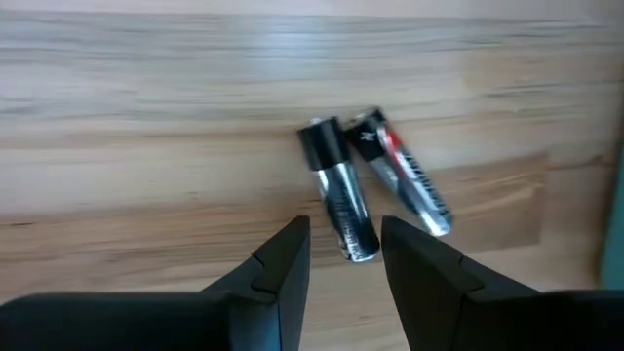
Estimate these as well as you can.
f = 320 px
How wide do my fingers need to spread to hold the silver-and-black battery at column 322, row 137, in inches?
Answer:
0.5 in
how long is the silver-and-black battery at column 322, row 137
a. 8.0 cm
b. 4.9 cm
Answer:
b
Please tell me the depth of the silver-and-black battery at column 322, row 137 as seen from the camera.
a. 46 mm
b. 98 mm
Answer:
b
